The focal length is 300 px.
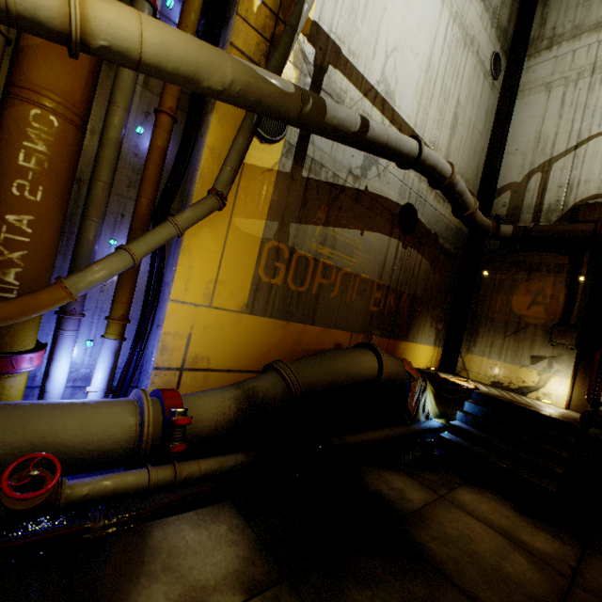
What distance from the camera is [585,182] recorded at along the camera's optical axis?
8.63 m

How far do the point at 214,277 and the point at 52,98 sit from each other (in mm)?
2794

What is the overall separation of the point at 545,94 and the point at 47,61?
13.2 m

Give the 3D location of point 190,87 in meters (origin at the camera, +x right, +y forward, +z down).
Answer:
(-1.26, 3.44, -2.44)

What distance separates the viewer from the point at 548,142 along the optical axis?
9484 mm

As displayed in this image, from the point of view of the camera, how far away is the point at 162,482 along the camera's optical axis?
10.3ft

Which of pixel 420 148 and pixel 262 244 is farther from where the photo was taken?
pixel 420 148

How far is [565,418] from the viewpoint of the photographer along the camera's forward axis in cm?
668

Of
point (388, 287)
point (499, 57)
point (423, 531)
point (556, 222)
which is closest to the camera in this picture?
point (423, 531)

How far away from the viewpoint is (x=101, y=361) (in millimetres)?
4141

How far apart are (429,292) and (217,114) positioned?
763cm

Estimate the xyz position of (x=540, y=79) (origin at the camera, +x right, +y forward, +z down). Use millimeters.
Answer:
(7941, 9984, -7348)

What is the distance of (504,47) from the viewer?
34.2 feet

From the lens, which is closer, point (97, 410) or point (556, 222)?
point (97, 410)

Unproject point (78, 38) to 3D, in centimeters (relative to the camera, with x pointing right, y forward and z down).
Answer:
(-196, 265, -231)

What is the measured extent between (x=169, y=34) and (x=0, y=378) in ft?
13.4

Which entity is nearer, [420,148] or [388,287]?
[420,148]

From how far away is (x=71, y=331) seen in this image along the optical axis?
389 centimetres

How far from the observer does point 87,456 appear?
3031 mm

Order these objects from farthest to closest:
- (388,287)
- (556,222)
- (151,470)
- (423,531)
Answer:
(556,222) > (388,287) > (423,531) > (151,470)

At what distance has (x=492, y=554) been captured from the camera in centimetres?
352

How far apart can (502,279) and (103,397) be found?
1100cm

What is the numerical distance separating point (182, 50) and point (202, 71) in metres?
0.25
